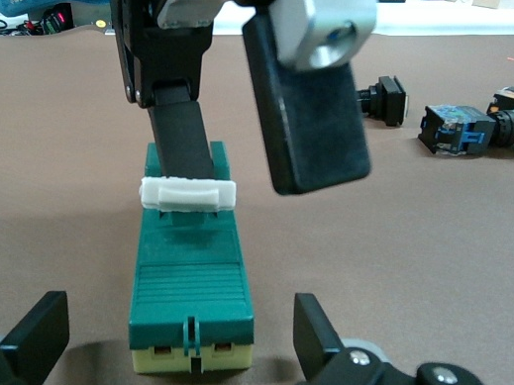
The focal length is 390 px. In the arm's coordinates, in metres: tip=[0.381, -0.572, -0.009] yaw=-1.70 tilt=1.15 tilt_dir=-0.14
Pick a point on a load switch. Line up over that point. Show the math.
Load switch: pixel (186, 283)
Spot straight below the gripper: (181, 314)
Offset right in the image ≈ 0.003 m
Offset up in the image ≈ -0.011 m, after correcting for the viewing angle (in raw pixels, the point is above the landing spot)
Image right, in the arm's axes = (cos(yaw), sin(yaw)) = (cos(-1.70), sin(-1.70)) = (-0.129, -0.992)
Image up, in the arm's axes = (-sin(yaw), cos(yaw)) = (0.992, -0.129)
Move = offset right × image right + offset up × image up = 0.003 × (-0.129, -0.992) + (-0.011) × (0.992, -0.129) = (-0.011, -0.002) m
Goal = tip + move = (0.381, -0.572) + (-0.011, -0.002) = (0.370, -0.574) m
Length of the move = √((-0.011)² + (-0.002)²) = 0.011 m
Lined up already (within 0.02 m)? 0.011 < 0.02, so yes
